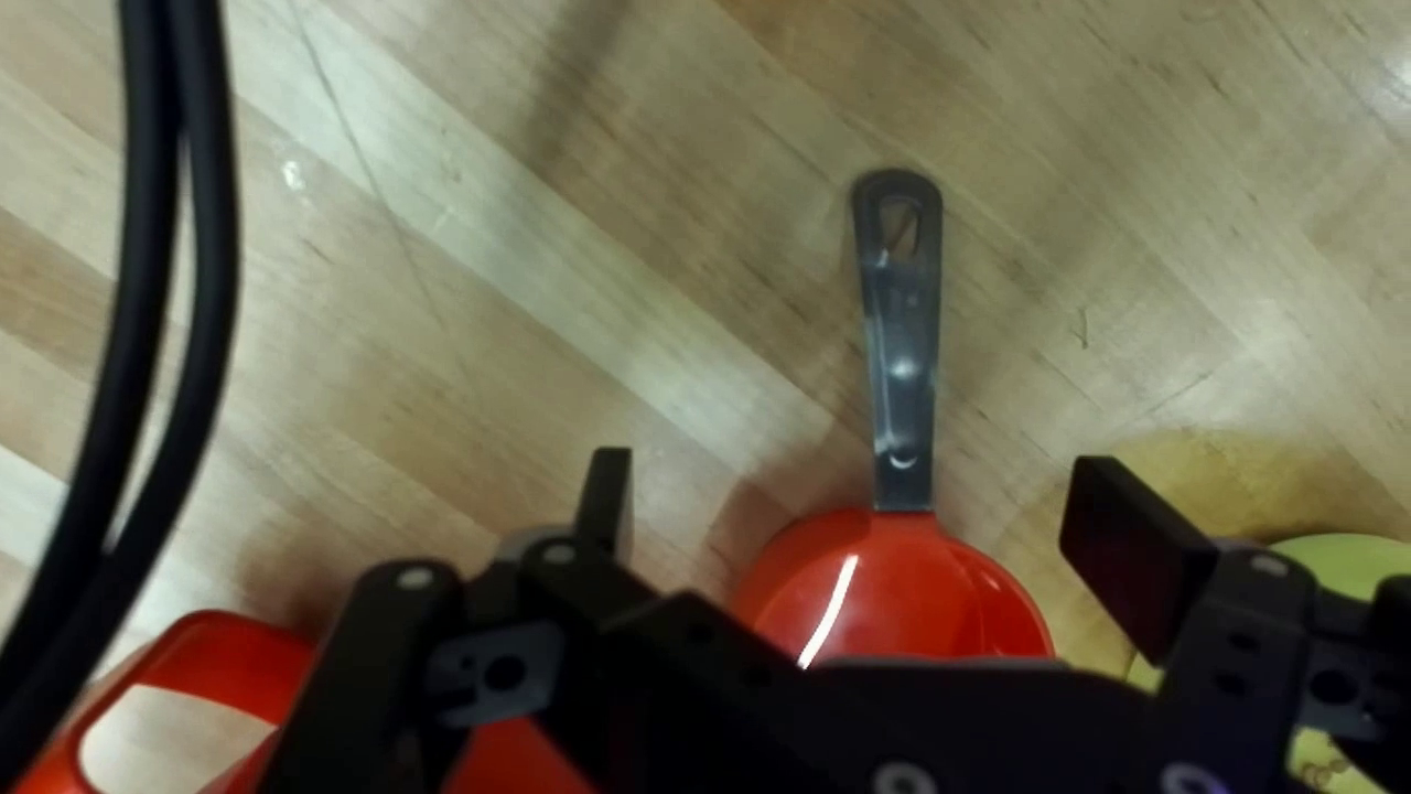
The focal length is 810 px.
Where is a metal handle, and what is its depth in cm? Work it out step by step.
Position in the image: (898, 279)
Edge pixels: (897, 170), (897, 511)
Size in pixels = 511 - 170 = 341 px
Physical size ≈ 7.7 cm
Depth = focal length * physical size / size in pixels = 810 * 7.7 / 341 = 18.3 cm
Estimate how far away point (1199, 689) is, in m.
0.083
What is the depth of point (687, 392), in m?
0.198
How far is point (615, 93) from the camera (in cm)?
17.5
